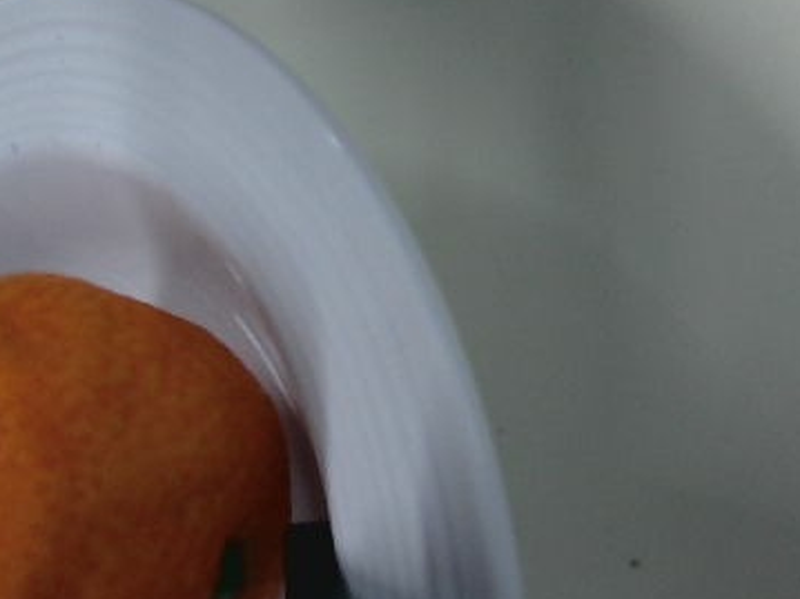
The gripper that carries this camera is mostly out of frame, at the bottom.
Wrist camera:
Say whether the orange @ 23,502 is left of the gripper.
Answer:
Yes.
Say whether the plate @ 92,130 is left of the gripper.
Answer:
Yes.
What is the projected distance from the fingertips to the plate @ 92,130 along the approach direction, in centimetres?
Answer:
1.1 centimetres.
